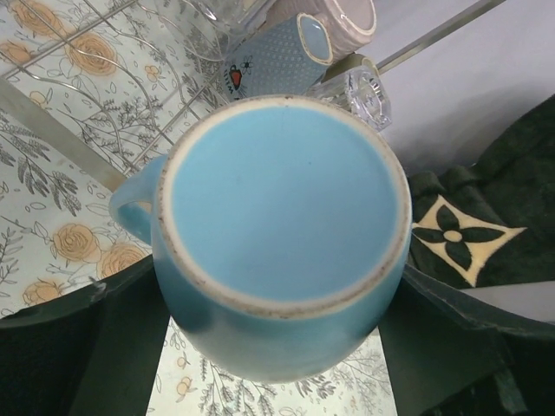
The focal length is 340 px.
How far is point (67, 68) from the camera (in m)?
0.263
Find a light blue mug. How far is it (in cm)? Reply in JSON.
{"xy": [276, 230], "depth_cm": 8.0}
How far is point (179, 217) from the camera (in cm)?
7.8
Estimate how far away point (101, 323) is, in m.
0.085
